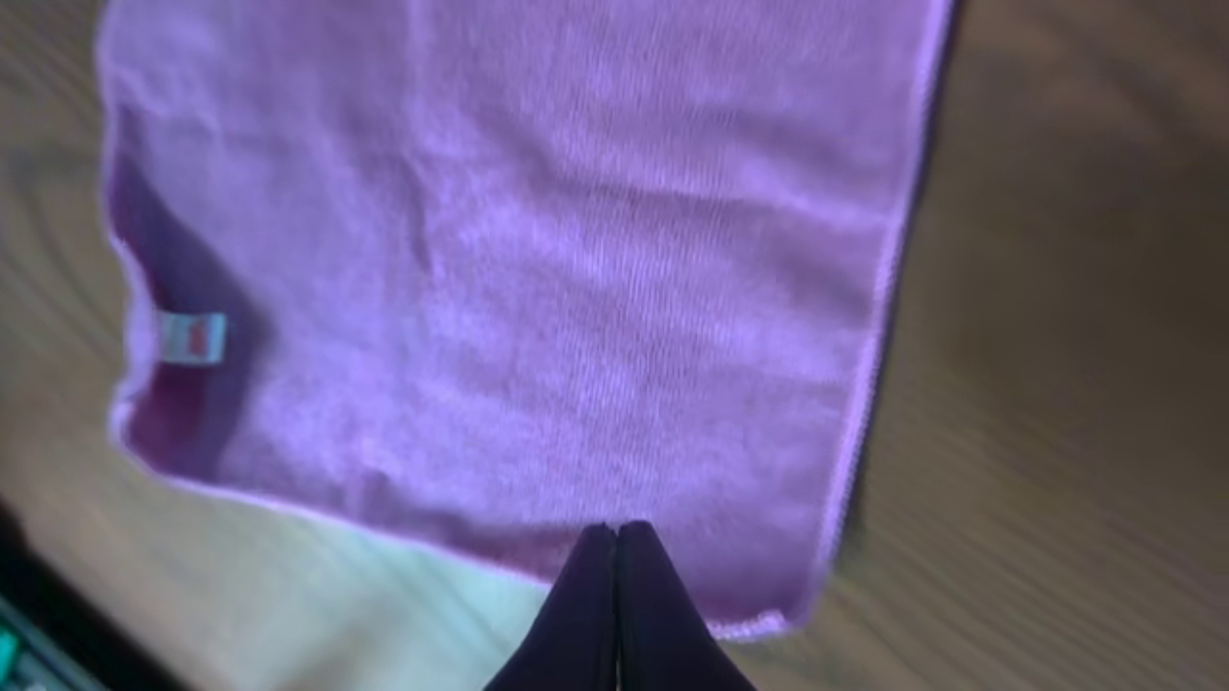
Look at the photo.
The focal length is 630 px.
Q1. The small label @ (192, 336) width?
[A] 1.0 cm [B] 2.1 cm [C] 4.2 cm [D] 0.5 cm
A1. B

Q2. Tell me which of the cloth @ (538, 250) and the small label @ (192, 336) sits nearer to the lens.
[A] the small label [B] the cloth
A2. B

